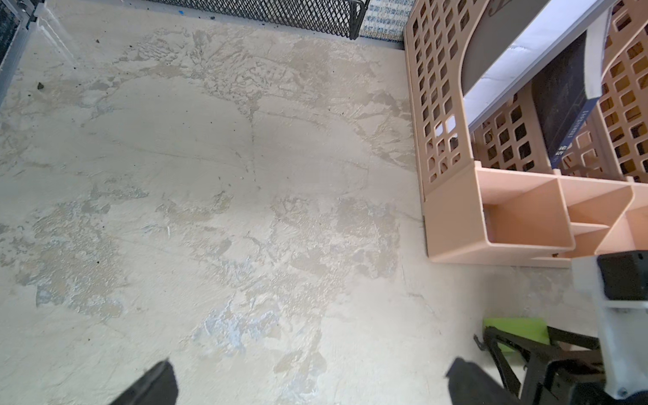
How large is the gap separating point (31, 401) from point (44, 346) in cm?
3.7

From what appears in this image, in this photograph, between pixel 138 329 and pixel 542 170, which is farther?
pixel 542 170

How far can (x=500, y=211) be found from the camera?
1.046ft

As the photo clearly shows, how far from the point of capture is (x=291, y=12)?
36.5 cm

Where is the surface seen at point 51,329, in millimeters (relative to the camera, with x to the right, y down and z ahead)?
(-227, 100, 234)

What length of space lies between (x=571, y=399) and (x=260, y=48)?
0.424 metres

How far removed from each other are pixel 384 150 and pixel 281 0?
0.207 metres

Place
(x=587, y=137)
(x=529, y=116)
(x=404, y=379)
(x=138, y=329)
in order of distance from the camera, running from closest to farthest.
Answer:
(x=138, y=329)
(x=404, y=379)
(x=529, y=116)
(x=587, y=137)

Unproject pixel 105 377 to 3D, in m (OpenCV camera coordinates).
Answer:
(-0.180, 0.135, 0.229)

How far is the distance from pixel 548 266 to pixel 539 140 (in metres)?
0.143

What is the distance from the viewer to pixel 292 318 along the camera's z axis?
268 mm

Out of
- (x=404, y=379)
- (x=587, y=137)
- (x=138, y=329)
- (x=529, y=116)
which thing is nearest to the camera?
(x=138, y=329)

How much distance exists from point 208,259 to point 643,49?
520mm

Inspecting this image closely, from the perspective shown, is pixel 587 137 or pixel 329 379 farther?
pixel 587 137

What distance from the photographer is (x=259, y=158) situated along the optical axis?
1.040 ft

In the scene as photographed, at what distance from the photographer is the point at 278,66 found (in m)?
0.361

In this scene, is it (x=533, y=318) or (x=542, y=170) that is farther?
(x=533, y=318)

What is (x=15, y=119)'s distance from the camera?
28.7 centimetres

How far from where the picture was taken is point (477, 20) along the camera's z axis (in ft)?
0.852

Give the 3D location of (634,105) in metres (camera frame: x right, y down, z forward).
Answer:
(0.353, -0.102, 0.334)

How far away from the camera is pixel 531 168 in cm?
29.2

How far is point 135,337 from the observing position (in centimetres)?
24.2

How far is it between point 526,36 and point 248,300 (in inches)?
12.02
